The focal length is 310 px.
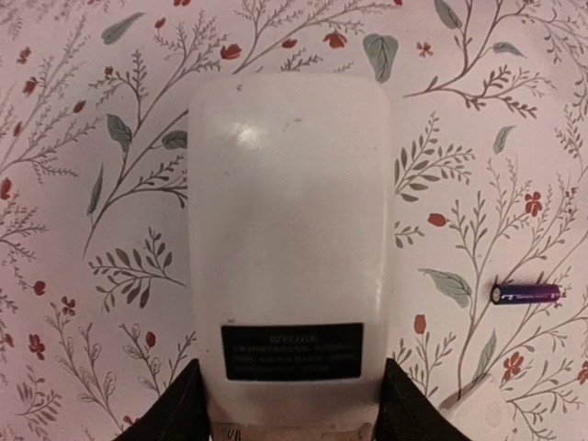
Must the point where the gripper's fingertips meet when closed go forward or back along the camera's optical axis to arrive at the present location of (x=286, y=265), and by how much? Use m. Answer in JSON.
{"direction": "back", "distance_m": 0.018}

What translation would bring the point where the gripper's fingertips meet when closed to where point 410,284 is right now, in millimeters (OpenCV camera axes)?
(54, -22, 41)

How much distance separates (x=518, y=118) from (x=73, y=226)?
25.4 cm

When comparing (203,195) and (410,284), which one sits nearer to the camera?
(203,195)

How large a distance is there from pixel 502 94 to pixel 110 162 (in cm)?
21.8

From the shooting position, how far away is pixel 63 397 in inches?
5.32

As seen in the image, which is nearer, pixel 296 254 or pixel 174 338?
pixel 296 254

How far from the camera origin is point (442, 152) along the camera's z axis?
0.455 feet

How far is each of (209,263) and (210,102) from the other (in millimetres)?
40

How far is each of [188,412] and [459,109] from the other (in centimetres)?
17.2

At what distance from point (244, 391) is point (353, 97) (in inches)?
3.27

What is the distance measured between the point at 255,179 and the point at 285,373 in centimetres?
5.1

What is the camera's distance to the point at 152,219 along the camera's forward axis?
14.2 centimetres

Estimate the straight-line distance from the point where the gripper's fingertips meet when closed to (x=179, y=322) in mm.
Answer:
69

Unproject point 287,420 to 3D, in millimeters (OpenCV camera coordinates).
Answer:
(-1, 59, 78)

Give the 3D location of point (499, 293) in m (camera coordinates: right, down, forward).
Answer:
(0.099, 0.037, 0.124)

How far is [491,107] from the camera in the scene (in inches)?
5.51

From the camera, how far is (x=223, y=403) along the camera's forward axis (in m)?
0.08

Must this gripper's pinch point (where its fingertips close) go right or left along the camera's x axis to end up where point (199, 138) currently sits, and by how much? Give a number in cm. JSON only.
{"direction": "left", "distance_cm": 2.3}

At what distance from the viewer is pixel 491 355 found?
0.13 meters

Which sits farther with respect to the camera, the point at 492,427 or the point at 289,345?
the point at 492,427

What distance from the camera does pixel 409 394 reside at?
69mm

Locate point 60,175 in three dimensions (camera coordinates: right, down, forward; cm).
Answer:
(-13.4, -2.3, 14.7)

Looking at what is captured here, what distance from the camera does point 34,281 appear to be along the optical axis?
0.468ft

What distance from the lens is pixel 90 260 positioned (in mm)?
142
